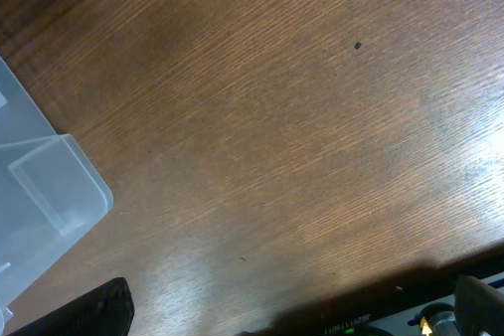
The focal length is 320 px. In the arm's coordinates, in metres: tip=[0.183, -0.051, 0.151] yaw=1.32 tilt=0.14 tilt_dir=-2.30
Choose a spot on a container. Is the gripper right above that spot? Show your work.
Container: pixel (41, 192)
Going straight down, the gripper lands at: (313, 148)
Offset right in the image ~ -0.245 m
Offset up in the image ~ -0.049 m
Image right, in the arm's axes = (cos(yaw), sin(yaw)) = (cos(1.32), sin(1.32)) = (0.248, 0.969)
Image up, in the arm's axes = (-sin(yaw), cos(yaw)) = (-0.969, 0.248)
Move = offset right * image right + offset up * image up = -0.245 * (0.248, 0.969) + (-0.049) * (-0.969, 0.248) = (-0.013, -0.250) m
Target = tip + move = (0.183, -0.051) + (-0.013, -0.250) = (0.170, -0.301) m
Distance to move = sqrt((-0.013)**2 + (-0.250)**2) = 0.250 m
Lined up (within 0.02 m)? 0.250 >= 0.02, so no
